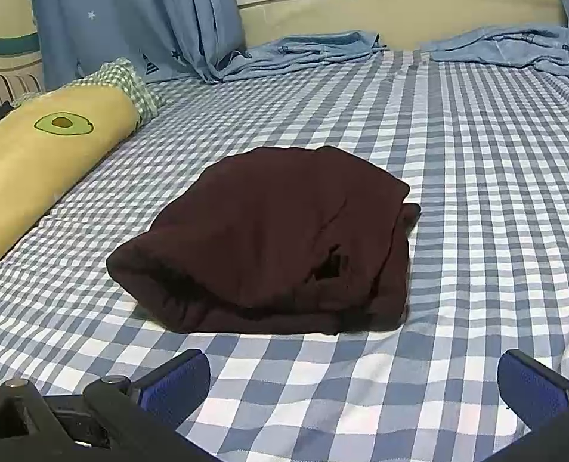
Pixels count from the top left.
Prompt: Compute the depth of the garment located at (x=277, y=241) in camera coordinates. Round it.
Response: 42 centimetres from the camera.

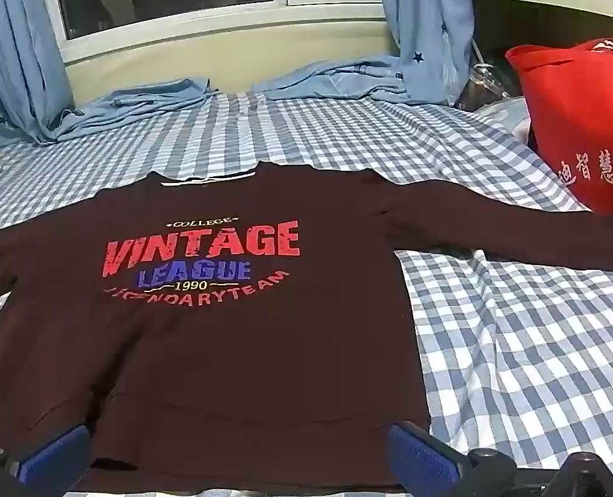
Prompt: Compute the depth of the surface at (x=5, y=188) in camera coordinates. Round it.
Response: 96 centimetres from the camera.

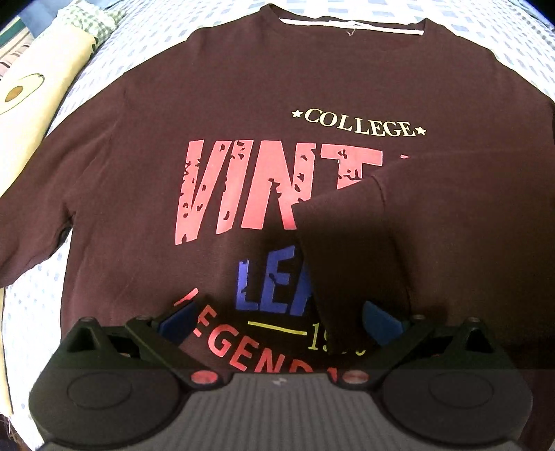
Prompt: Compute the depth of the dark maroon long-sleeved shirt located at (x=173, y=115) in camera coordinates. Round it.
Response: 22 centimetres from the camera.

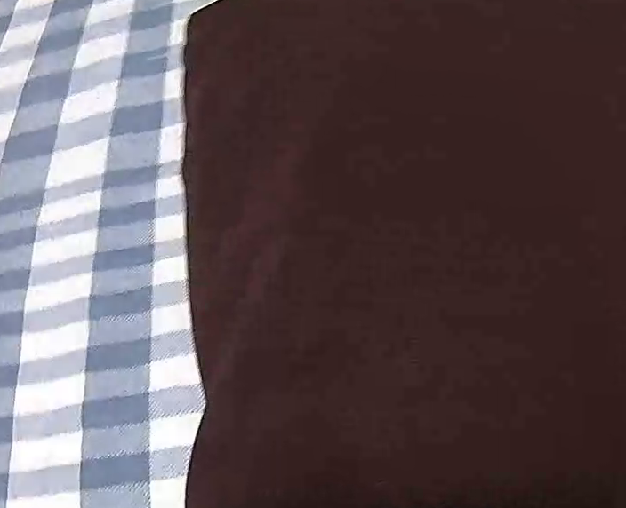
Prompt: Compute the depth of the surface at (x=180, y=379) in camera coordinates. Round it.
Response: 24 centimetres from the camera.

